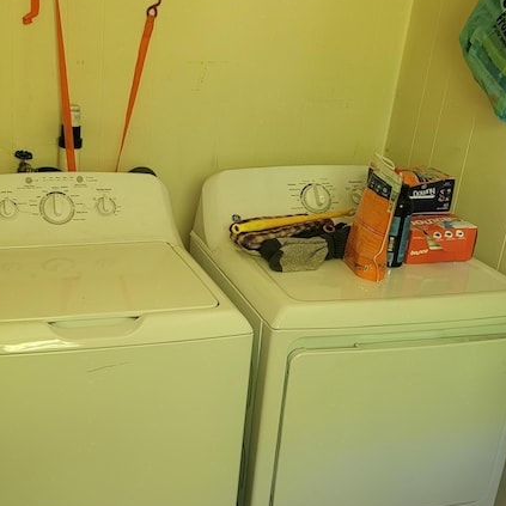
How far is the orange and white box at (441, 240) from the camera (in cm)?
178.6
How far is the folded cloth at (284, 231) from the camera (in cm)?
181.7
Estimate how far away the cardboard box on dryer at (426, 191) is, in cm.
179.9
